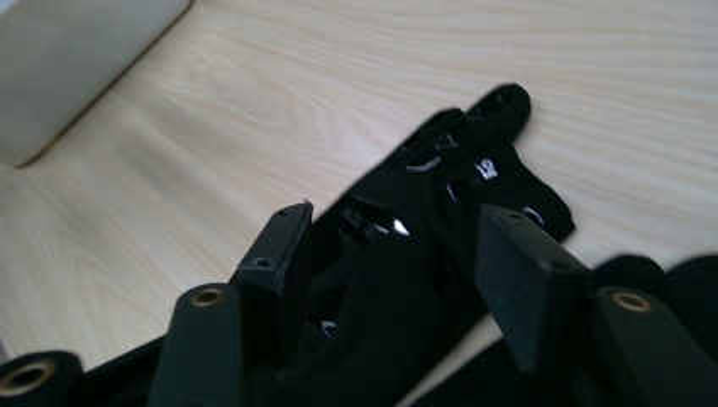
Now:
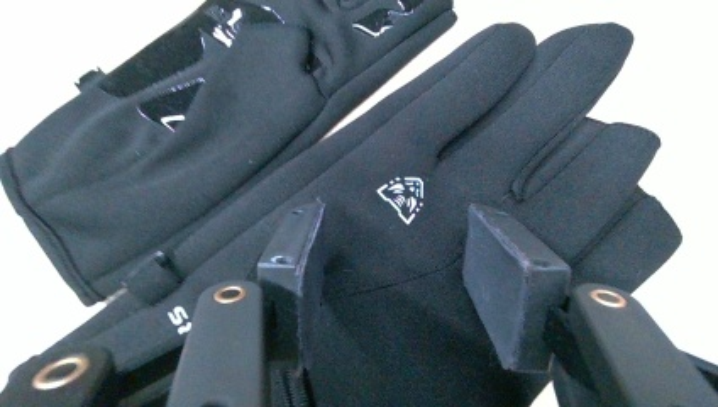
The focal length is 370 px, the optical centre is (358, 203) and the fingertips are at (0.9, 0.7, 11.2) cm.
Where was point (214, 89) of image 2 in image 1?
[357, 296]
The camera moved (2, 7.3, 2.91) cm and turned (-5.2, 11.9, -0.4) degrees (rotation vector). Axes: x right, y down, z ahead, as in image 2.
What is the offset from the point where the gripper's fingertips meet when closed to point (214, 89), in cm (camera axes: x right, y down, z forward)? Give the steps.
In image 1: (357, 296)
Lens distortion: small
With the camera's turn undone = (357, 296) rotated by (5.2, -11.9, 0.4) degrees = (279, 262)
Parallax in y = 262 − 89 = 173 px
Pixels from centre = 262 − 203 = 59 px
Depth = (focal length × move down − pixels from centre × move ahead) ÷ parallax = (370 × 7.3 − 59 × 2.91) ÷ 173 = (2701 − 171.69) ÷ 173 = 2529.31 ÷ 173 = 14.6 cm
Right of the camera = (x − centre x) × depth ÷ focal length = (214 − 358) × 14.6 ÷ 370 = -5.7 cm
Down from the camera = (y − centre y) × depth ÷ focal length = (89 − 203) × 14.6 ÷ 370 = -4.5 cm
From the fingertips = (right, down, depth) − fingertips = (-5.7, -4.5, 14.6) − (0.9, 0.7, 11.2) = (-6.6, -5.2, 3.4) cm
Between the fingers? no
